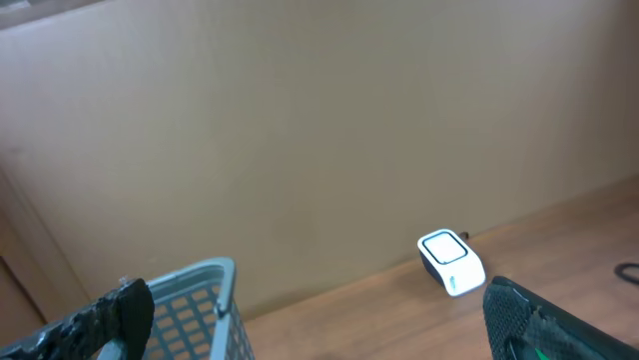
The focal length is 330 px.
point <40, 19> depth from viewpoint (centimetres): 60.6
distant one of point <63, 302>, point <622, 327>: point <63, 302>
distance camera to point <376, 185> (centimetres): 76.7
